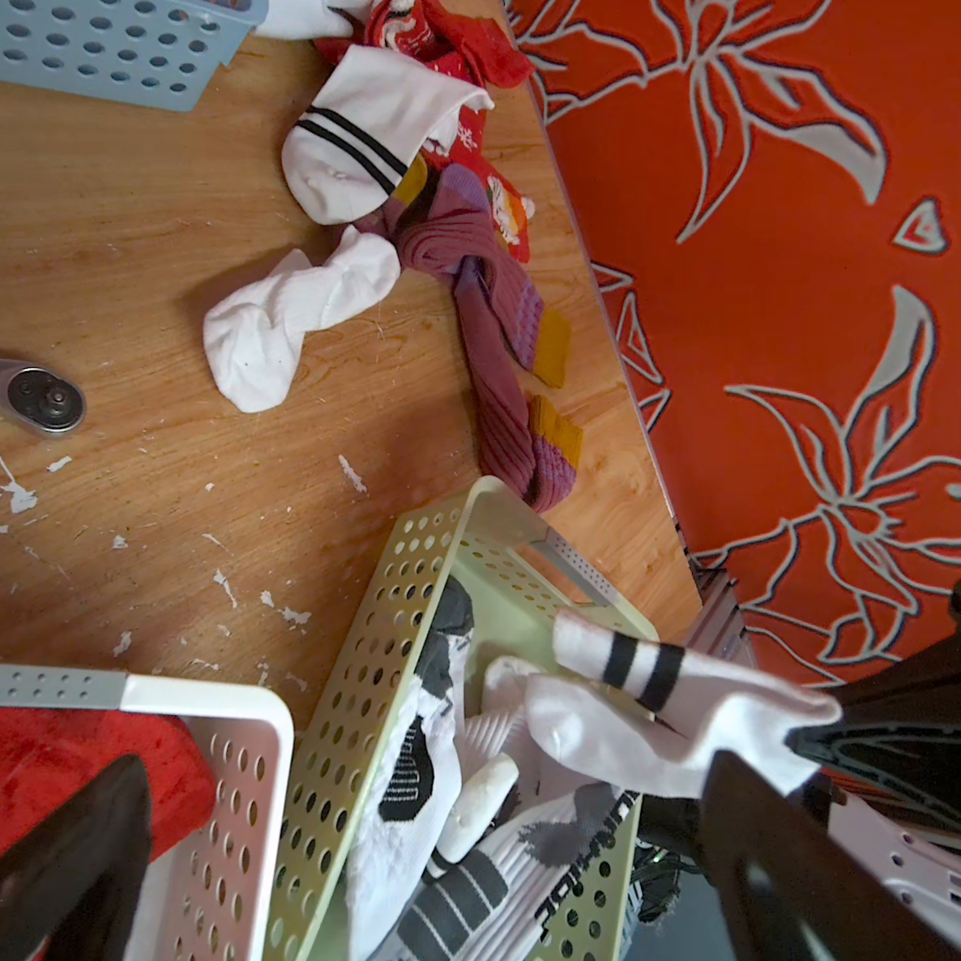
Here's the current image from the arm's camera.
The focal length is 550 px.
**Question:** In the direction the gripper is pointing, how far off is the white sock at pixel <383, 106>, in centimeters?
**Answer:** 34.4

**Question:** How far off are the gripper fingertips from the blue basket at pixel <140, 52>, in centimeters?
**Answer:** 32.6

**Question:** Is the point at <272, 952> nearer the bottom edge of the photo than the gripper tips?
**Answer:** yes

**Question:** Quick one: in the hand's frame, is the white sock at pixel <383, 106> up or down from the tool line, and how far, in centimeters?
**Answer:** up: 12.5

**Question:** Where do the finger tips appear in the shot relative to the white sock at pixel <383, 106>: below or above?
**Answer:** below

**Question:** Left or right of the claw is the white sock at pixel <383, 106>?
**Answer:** left

